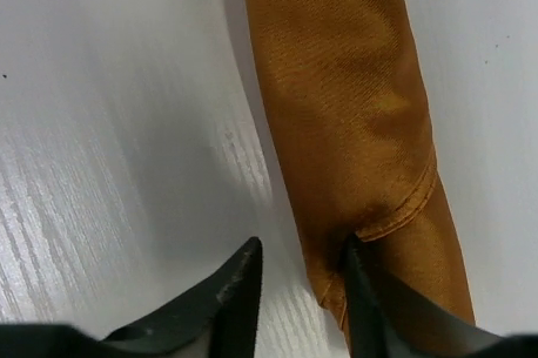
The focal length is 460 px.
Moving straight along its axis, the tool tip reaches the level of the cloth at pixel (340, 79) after 1.0 inches.
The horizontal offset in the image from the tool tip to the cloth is 0.5 inches right.
